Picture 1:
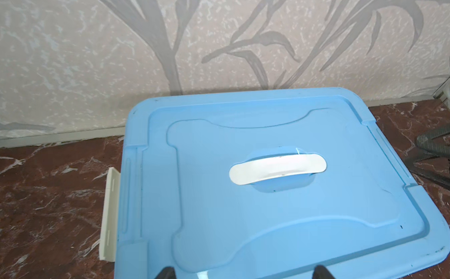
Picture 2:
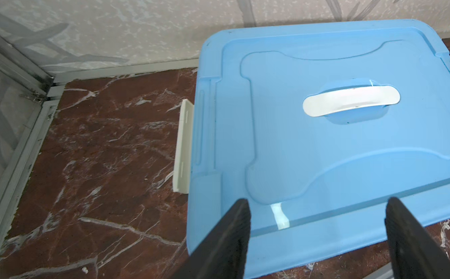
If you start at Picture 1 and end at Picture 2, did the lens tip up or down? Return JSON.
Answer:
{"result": "down"}
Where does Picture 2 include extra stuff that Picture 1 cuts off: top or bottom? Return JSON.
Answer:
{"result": "bottom"}
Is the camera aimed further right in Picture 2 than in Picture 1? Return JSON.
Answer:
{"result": "no"}
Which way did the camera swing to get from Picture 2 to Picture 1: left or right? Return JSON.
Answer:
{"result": "right"}
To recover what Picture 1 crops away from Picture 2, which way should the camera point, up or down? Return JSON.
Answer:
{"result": "down"}
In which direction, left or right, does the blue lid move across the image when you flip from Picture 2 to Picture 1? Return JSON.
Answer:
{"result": "left"}
